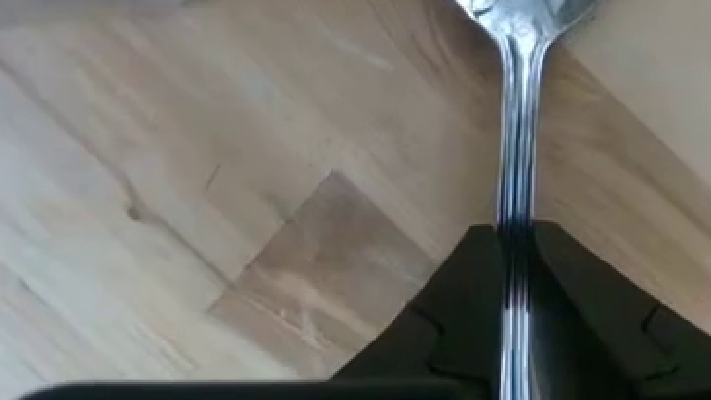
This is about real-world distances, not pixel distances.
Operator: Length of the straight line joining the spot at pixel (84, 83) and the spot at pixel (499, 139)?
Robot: Roughly 80 mm.
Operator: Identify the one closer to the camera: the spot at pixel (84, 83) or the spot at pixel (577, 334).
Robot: The spot at pixel (577, 334).
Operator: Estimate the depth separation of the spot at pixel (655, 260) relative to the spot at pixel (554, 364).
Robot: Roughly 23 mm.
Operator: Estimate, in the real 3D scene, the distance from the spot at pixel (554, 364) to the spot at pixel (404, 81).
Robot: Roughly 55 mm.
